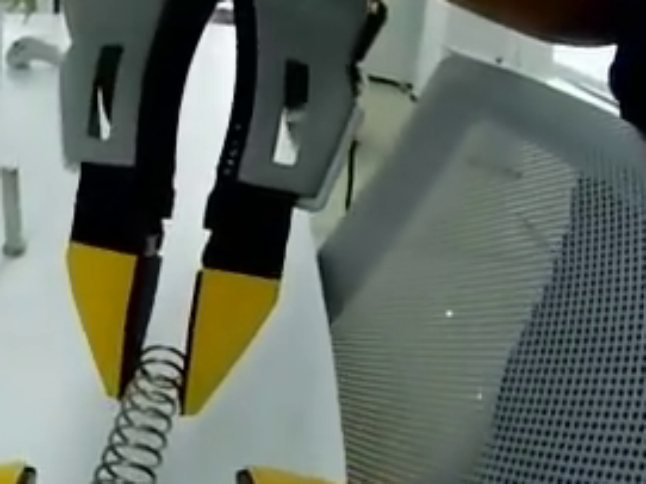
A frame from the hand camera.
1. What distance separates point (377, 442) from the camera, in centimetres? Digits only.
25.7
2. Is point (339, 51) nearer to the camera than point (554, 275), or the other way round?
point (339, 51)
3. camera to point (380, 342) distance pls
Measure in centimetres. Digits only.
30.7
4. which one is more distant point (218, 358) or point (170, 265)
point (170, 265)
